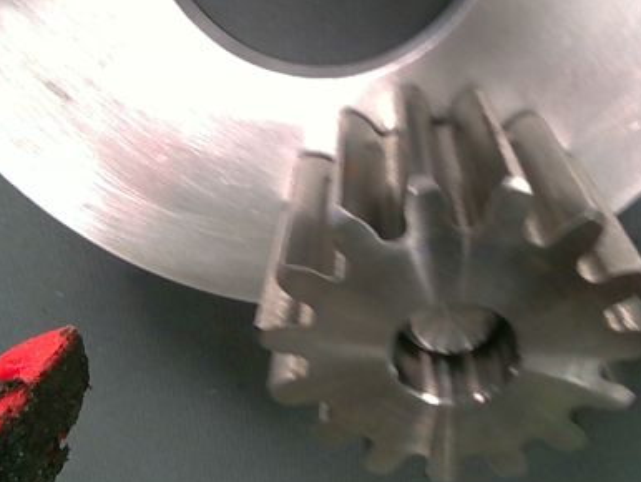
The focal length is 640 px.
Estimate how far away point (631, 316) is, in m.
0.081
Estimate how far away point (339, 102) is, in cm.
9.9
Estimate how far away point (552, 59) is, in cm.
9.4
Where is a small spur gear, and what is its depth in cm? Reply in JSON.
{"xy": [452, 304], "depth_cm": 8.2}
